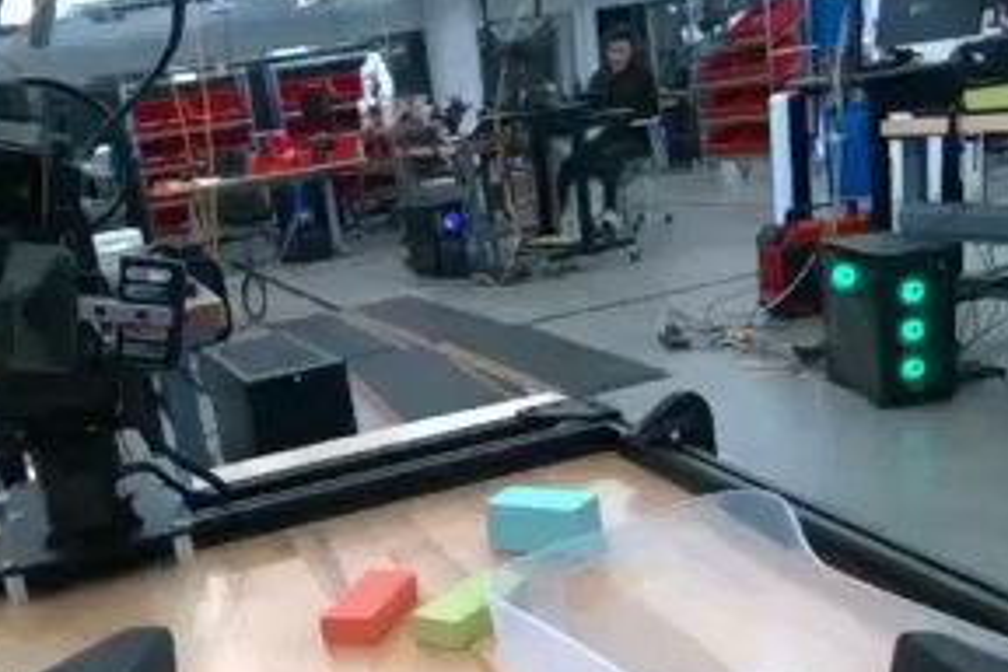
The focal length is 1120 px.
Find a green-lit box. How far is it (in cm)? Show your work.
Position in the image: (894, 320)
Endpoints: (824, 318), (953, 318)
Size in pixels = 953 - 824 = 129 px
Physical size ≈ 42.5 cm
Depth = focal length × physical size / size in pixels = 1120 × 42.5 / 129 = 369.0 cm
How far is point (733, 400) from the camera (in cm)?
387.3
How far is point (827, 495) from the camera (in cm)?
295.7
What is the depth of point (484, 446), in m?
0.81
